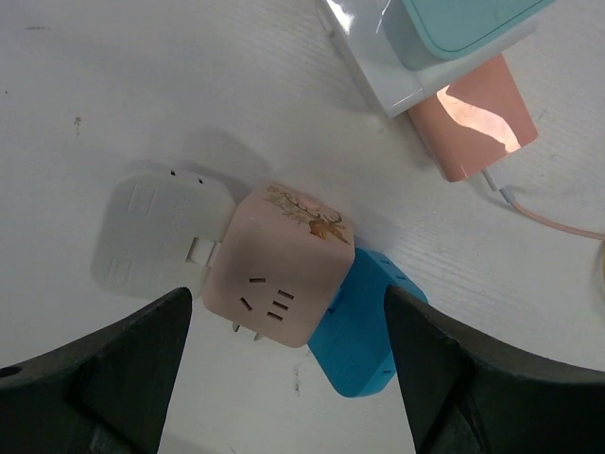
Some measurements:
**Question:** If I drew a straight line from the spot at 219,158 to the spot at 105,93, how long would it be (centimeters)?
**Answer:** 7.0 centimeters

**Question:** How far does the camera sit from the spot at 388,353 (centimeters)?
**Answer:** 16.2 centimeters

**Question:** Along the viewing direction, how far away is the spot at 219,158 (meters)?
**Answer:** 0.204 meters

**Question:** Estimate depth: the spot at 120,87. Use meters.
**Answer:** 0.196 meters

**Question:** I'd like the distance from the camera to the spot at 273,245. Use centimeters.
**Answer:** 15.6 centimeters

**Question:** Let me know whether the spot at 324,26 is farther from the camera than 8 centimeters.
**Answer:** Yep

